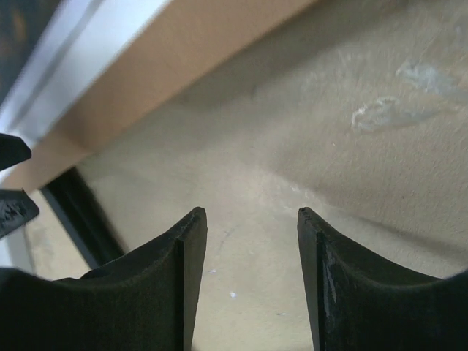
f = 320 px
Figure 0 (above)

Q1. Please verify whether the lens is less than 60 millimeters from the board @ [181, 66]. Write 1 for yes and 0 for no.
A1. 0

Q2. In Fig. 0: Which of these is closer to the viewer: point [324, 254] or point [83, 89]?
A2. point [324, 254]

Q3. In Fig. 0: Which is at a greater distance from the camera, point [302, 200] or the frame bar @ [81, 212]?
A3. frame bar @ [81, 212]

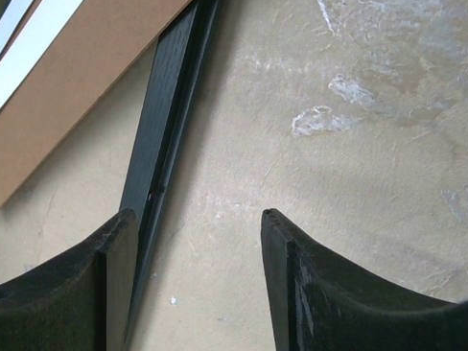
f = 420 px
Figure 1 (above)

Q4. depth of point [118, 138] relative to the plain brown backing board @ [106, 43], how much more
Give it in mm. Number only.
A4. 47

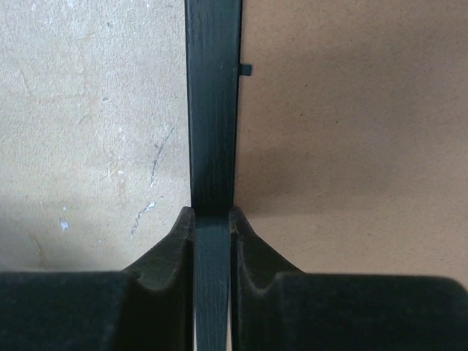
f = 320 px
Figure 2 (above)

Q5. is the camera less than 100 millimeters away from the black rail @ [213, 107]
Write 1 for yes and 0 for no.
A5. 0

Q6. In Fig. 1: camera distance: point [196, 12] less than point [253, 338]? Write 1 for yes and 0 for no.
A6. 1

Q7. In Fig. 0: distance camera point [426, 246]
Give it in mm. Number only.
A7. 135

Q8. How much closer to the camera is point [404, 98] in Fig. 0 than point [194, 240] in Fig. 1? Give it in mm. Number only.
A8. 132

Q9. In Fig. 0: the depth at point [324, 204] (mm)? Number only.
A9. 158

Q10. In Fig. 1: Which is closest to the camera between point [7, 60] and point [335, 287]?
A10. point [335, 287]

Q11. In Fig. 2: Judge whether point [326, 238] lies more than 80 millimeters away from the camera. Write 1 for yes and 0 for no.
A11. 1

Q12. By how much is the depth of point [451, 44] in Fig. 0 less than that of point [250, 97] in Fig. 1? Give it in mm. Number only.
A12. 109

